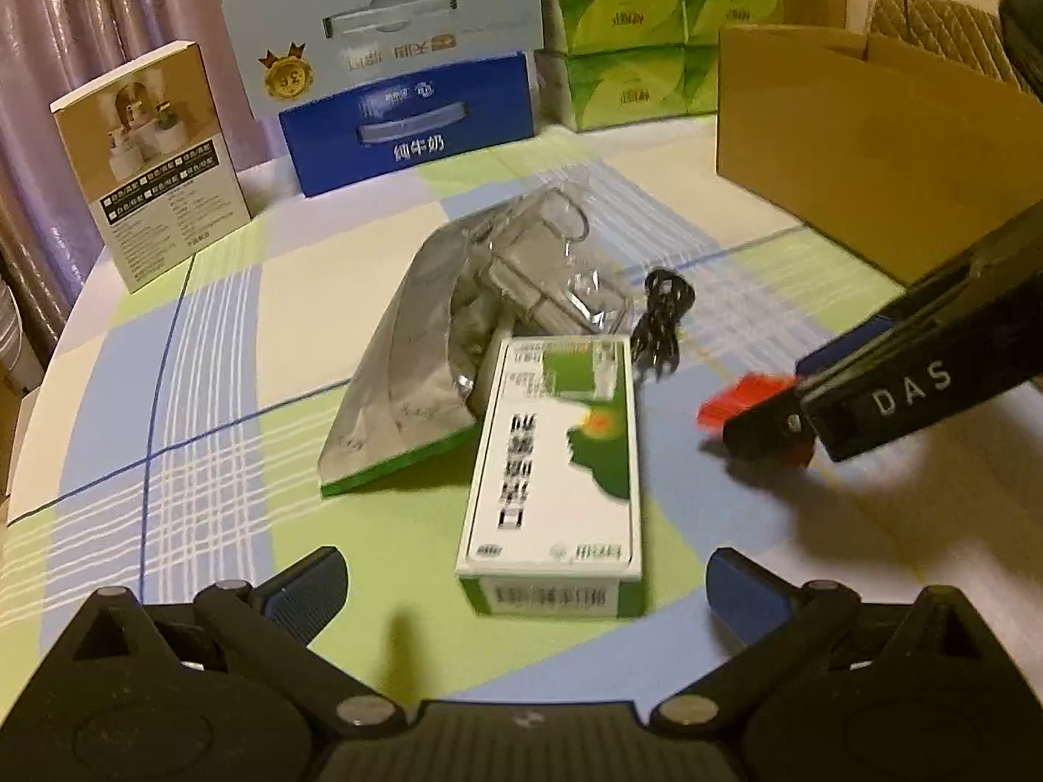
less depth (the green packet located at (620,11) vs the box located at (551,528)): the box
range the box located at (551,528) to the green packet located at (620,11): 48 cm
grip width for the box located at (551,528): 5 cm
